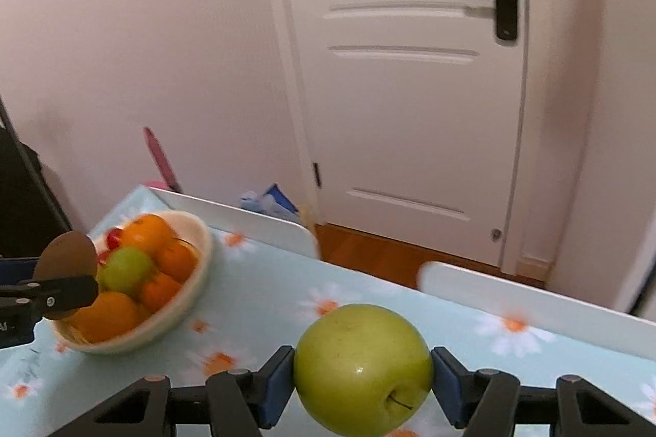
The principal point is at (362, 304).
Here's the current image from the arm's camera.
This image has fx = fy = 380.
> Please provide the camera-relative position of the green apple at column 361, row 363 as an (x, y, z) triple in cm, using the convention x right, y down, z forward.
(0.1, 3.0, 11.5)
